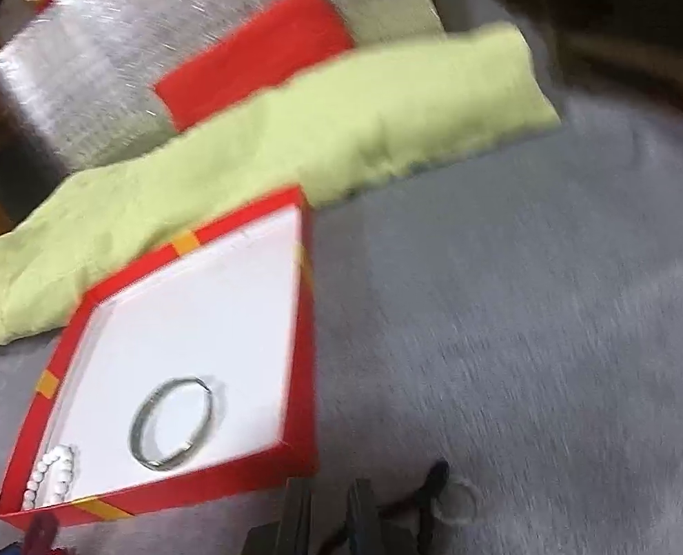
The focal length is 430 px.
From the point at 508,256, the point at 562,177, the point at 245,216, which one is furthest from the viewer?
the point at 245,216

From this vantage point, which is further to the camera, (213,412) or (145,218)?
(145,218)

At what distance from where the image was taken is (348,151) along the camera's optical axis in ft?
1.192

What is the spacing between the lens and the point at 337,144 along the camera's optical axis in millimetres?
365

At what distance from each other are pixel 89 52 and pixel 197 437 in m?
0.988

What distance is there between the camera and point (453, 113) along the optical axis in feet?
1.146

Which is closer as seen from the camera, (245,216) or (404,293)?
(404,293)

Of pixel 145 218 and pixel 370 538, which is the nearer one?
pixel 370 538

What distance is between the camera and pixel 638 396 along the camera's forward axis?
0.142m

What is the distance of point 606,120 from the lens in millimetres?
339

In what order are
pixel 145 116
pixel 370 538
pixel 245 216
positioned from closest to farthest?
pixel 370 538 → pixel 245 216 → pixel 145 116

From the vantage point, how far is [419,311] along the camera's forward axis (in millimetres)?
234

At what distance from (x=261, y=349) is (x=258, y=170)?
21.6cm

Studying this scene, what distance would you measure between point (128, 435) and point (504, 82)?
1.342 feet

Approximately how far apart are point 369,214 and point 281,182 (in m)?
0.090

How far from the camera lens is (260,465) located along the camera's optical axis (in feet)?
0.529

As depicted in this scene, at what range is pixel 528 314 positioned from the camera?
0.664ft

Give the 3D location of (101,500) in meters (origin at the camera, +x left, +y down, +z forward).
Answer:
(0.128, 0.111, 0.174)

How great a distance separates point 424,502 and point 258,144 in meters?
0.389

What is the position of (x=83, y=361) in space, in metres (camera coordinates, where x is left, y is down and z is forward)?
(0.250, 0.069, 0.350)

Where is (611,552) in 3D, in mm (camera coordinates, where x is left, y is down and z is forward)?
(-95, 85, 99)

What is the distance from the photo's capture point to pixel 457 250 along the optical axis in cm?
26.7

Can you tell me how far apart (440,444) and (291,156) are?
301mm
